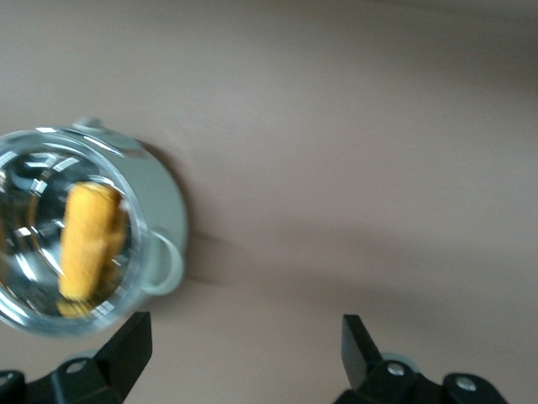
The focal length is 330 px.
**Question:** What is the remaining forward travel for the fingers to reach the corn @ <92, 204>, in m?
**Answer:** Roughly 0.238 m.

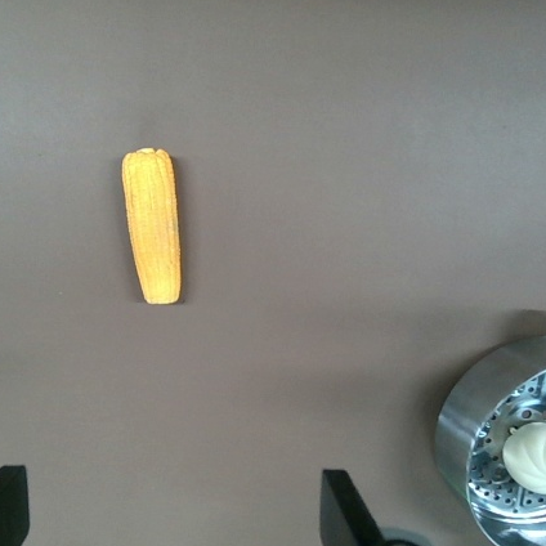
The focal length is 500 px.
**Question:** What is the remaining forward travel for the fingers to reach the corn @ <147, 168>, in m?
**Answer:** Roughly 0.330 m.

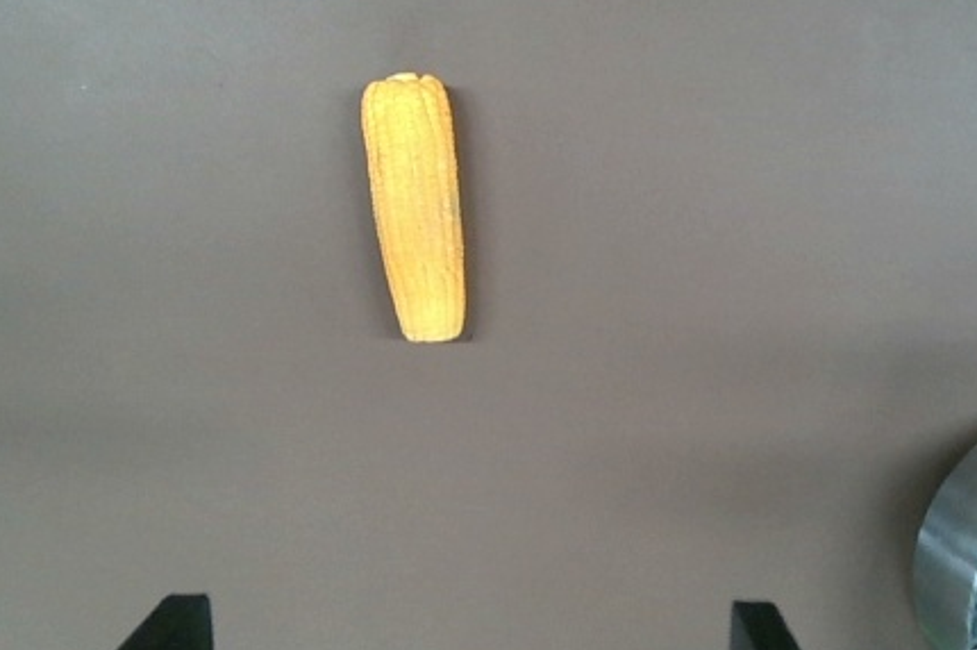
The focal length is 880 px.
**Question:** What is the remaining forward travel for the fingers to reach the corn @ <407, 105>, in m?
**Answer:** Roughly 0.338 m.

